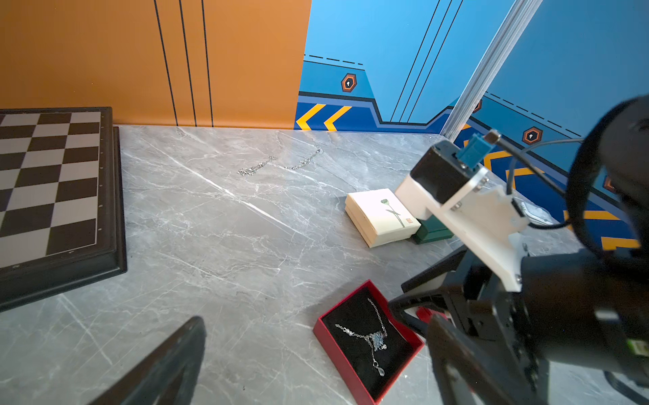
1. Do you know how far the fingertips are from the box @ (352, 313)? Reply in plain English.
Looks like 17.3cm.
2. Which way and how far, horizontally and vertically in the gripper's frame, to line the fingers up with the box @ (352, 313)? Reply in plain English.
Move the gripper 3.9cm to the right and 13.0cm down.
